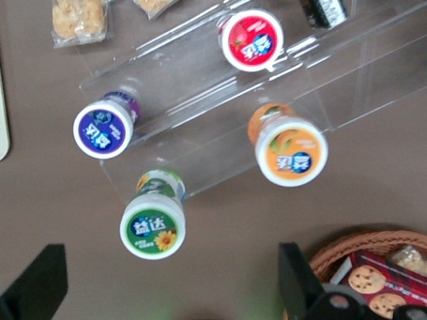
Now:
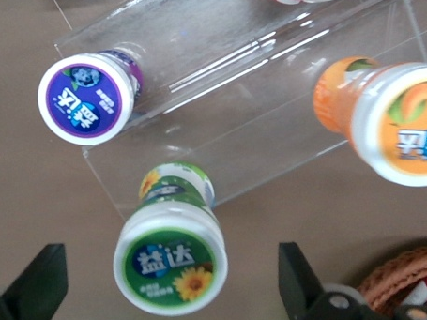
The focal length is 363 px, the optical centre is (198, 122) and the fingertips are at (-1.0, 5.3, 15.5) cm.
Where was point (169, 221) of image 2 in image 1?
[152, 204]
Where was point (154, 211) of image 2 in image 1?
[143, 199]
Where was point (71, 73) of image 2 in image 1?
[94, 115]
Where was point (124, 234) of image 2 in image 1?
[126, 211]
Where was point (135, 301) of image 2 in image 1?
[132, 250]
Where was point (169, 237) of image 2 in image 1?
[151, 213]
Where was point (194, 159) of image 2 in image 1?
[172, 166]
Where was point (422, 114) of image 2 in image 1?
[289, 147]
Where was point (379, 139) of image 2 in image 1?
[266, 160]
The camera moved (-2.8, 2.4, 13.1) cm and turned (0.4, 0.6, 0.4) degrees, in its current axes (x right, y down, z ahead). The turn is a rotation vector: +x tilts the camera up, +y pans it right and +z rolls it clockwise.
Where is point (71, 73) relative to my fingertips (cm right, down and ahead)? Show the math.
Same point in image 1: (94, 115)
Lens distortion: small
Without the rotation = (94, 115) rotated by (-0.4, -0.6, -0.4) degrees = (90, 118)
Shift in y = 118 − 73 = 45 px
Pixels from centre = 118 − 122 = -4 px
Depth = (focal length × move down − pixels from centre × move ahead) / shift = (363 × 2.4 − (-4) × 13.1) / 45 = (871.2 − (-52.4)) / 45 = 923.6 / 45 = 20.5 cm
Right of the camera = (x − centre x) × depth / focal length = (71 − 198) × 20.5 / 363 = -7.2 cm
Down from the camera = (y − centre y) × depth / focal length = (73 − 122) × 20.5 / 363 = -2.8 cm
Offset = (right, down, depth) − fingertips = (-7.2, -2.8, 20.5) − (-1.0, 5.3, 15.5) = (-6.2, -8.1, 5.0) cm
Between the fingers? no
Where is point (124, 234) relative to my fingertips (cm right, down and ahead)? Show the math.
Same point in image 1: (126, 211)
Lens distortion: small
Without the rotation = (126, 211) rotated by (-0.4, -0.6, -0.4) degrees = (123, 214)
Shift in y = 214 − 234 = -20 px
Pixels from centre = 214 − 122 = 92 px
Depth = (focal length × move down − pixels from centre × move ahead) / shift = (363 × 2.4 − 92 × 13.1) / (-20) = (871.2 − 1205.2) / (-20) = -334 / (-20) = 16.7 cm
Right of the camera = (x − centre x) × depth / focal length = (124 − 198) × 16.7 / 363 = -3.4 cm
Down from the camera = (y − centre y) × depth / focal length = (234 − 122) × 16.7 / 363 = 5.2 cm
Offset = (right, down, depth) − fingertips = (-3.4, 5.2, 16.7) − (-1.0, 5.3, 15.5) = (-2.4, -0.1, 1.2) cm
Between the fingers? maybe
